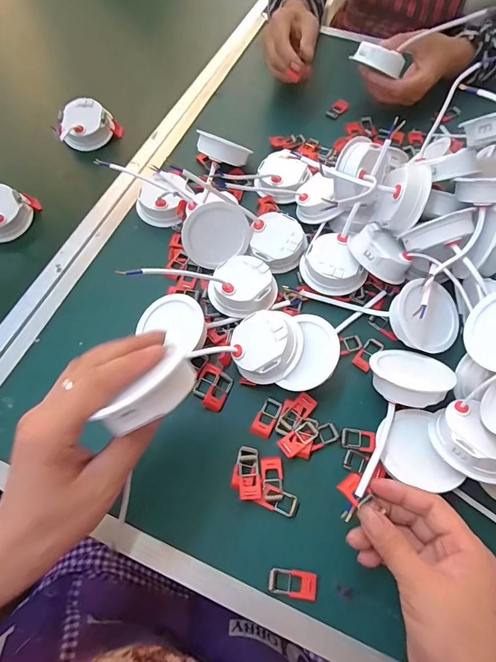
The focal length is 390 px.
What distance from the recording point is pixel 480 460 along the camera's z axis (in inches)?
11.67

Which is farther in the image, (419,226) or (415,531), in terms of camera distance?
(419,226)

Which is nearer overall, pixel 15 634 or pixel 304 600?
pixel 304 600

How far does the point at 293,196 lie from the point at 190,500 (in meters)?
0.35

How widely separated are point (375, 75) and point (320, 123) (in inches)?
4.79

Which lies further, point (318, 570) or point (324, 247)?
point (324, 247)

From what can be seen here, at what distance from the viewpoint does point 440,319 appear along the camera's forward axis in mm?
387

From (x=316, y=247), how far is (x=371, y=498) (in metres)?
0.25

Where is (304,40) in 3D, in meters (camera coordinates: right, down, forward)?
(0.075, -0.382, 0.517)

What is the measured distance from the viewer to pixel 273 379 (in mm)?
364

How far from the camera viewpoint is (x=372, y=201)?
427 millimetres

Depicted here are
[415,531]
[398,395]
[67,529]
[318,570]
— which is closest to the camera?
[67,529]

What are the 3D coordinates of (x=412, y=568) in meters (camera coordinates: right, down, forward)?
(0.104, 0.149, 0.247)

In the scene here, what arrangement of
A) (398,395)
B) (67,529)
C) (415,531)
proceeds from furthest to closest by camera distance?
(398,395)
(415,531)
(67,529)

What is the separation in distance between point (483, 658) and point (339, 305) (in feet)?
0.96

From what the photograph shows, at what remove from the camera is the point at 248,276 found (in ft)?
1.33

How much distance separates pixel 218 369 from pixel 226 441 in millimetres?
70

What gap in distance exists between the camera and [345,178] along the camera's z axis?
396 millimetres

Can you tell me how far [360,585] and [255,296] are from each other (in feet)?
0.86

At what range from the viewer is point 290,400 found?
0.37 meters

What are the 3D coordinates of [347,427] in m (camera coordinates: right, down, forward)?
(0.092, 0.089, 0.363)

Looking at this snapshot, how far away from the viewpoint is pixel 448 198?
15.88 inches

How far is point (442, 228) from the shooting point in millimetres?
371
